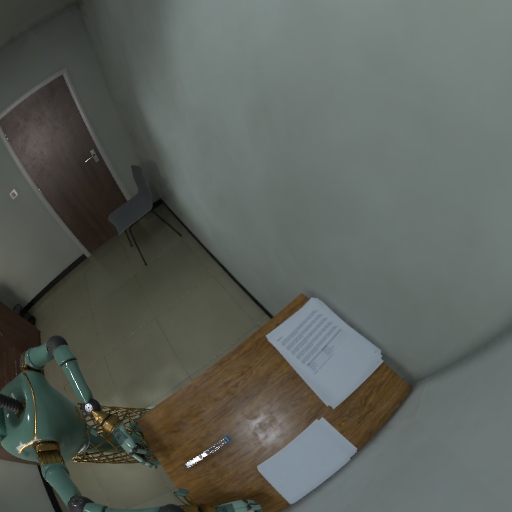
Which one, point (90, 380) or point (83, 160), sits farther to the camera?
point (83, 160)

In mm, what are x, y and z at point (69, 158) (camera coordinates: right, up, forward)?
(-1929, 1009, 1768)

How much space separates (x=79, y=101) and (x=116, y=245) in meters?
1.700

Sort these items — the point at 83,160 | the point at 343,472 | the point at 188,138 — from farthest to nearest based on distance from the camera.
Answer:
the point at 83,160, the point at 188,138, the point at 343,472

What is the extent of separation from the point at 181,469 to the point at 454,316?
31.84 inches

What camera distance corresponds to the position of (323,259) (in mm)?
614

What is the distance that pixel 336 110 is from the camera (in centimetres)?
30.4

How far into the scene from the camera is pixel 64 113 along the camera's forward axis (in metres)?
1.474

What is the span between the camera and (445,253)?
0.942ft

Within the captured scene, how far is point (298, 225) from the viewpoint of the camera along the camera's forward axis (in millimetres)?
616

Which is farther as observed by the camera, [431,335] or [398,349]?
[398,349]

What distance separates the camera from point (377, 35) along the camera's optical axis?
169 mm

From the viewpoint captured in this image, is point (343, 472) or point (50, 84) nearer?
point (343, 472)

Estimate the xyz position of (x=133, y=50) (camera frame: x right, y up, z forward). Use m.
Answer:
(-0.569, 0.954, 0.697)

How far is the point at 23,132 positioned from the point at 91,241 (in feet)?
5.128

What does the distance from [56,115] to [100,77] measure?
1.876 ft

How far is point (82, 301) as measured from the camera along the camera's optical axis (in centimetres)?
202.5

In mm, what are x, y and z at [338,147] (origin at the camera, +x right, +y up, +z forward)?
(138, 182, 352)

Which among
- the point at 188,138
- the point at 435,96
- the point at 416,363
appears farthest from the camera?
the point at 188,138

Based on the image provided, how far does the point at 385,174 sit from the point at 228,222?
85.1cm

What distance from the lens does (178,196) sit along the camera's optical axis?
5.687ft

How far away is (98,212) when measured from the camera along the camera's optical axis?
2.316 metres

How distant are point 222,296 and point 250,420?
1.266 m
